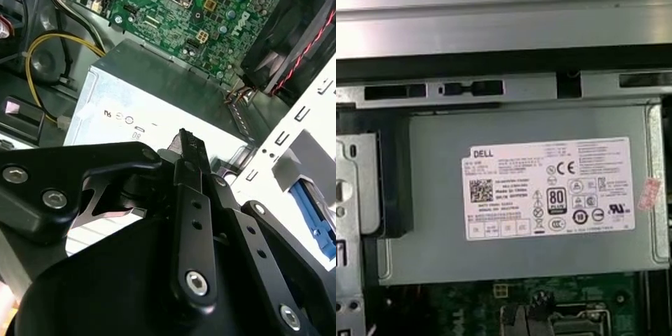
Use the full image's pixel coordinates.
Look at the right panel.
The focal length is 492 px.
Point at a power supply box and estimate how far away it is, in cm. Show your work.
Location: (521, 190)
Edges: (412, 198), (658, 186)
Span in pixels = √((658 − 412)² + (198 − 186)²) = 246 px
Physical span ≈ 11.2 cm
Depth = focal length × physical span ÷ span in pixels = 492 × 11.2 ÷ 246 = 22.4 cm
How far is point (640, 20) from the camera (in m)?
0.385
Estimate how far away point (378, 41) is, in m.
0.380
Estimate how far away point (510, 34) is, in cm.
38.3
